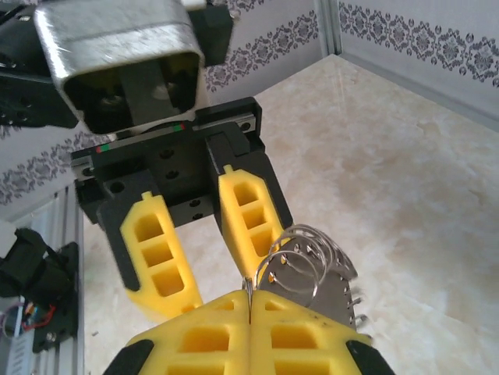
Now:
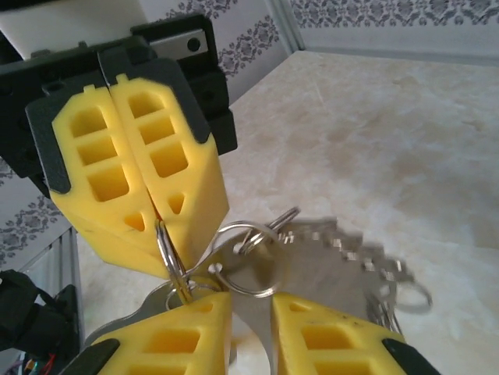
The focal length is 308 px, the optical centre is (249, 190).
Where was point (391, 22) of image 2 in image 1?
[433, 60]
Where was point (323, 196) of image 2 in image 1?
[325, 224]
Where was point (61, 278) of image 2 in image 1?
[65, 232]
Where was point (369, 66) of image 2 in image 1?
[399, 98]
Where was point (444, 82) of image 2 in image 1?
[464, 141]
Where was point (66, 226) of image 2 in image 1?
[73, 178]
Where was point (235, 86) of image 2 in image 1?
[263, 76]
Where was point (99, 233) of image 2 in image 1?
moved
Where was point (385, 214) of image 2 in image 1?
[377, 260]
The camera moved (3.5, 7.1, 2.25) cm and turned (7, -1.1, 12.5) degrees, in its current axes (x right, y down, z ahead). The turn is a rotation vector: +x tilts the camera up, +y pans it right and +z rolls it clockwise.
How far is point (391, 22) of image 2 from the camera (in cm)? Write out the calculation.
In image 1: (433, 60)
Lens distortion: small
Without the rotation = (433, 60) rotated by (-7, 1.1, -12.5) degrees = (404, 66)
Parallax in y = 66 − 22 = 44 px
Pixels from centre = 66 − 190 = -124 px
Depth = (focal length × move down − pixels from centre × move ahead) ÷ parallax = (308 × 7.1 − (-124) × 2.25) ÷ 44 = (2186.8 − (-279)) ÷ 44 = 2465.8 ÷ 44 = 56.0 cm
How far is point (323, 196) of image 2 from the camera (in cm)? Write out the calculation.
In image 1: (325, 224)
Lens distortion: small
Without the rotation = (325, 224) rotated by (-7, 1.1, -12.5) degrees = (343, 244)
Parallax in y = 244 − 196 = 48 px
Pixels from centre = 244 − 190 = 54 px
Depth = (focal length × move down − pixels from centre × move ahead) ÷ parallax = (308 × 7.1 − 54 × 2.25) ÷ 48 = (2186.8 − 121.5) ÷ 48 = 2065.3 ÷ 48 = 43.0 cm
